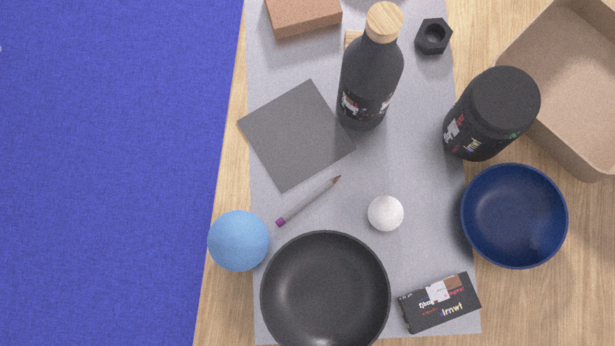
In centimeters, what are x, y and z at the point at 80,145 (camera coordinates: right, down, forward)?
(-60.4, -7.3, 161.4)

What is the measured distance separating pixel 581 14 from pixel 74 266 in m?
1.305

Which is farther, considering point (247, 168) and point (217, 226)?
point (247, 168)

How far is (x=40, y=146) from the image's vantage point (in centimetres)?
161.4

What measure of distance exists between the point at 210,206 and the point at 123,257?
25.6cm

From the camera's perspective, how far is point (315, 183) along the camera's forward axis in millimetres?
703

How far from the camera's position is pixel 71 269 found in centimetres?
154.5

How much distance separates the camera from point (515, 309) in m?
0.673

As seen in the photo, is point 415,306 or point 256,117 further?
point 256,117

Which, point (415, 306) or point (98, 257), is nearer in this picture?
point (415, 306)

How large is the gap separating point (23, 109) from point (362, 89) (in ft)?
4.385

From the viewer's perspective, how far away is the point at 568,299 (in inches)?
26.58

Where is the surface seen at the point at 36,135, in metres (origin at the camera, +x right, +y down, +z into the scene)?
(-0.726, -0.101, 1.620)

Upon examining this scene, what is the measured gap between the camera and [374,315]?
0.655 meters

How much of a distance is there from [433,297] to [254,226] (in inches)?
8.17

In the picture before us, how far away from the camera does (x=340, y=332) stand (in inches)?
26.02

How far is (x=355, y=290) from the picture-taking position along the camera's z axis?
2.208 ft
